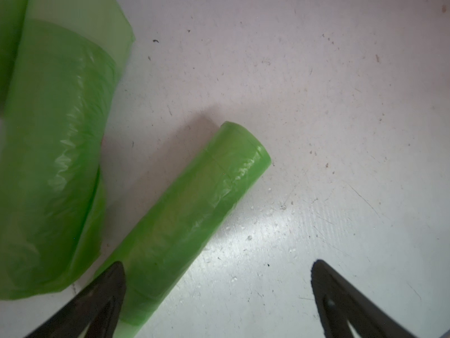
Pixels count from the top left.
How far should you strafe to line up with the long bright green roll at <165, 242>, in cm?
left 2.8
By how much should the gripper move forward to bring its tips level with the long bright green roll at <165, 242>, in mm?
12
